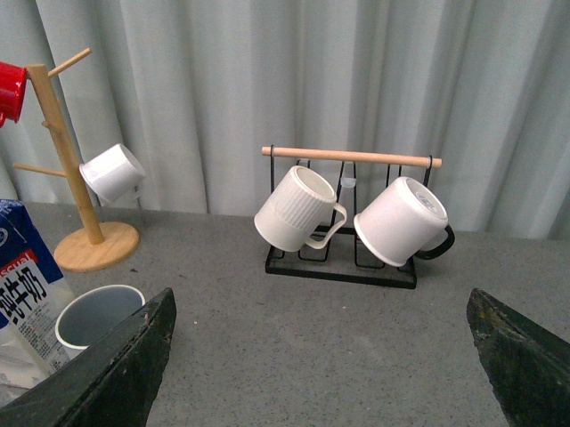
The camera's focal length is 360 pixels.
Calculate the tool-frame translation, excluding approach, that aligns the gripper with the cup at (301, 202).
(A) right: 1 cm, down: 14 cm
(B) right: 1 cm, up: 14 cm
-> A
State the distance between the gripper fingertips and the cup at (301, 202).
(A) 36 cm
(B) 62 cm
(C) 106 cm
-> A
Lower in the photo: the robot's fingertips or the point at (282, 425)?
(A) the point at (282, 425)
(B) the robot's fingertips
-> A
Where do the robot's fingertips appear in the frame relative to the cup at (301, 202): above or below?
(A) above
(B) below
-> B
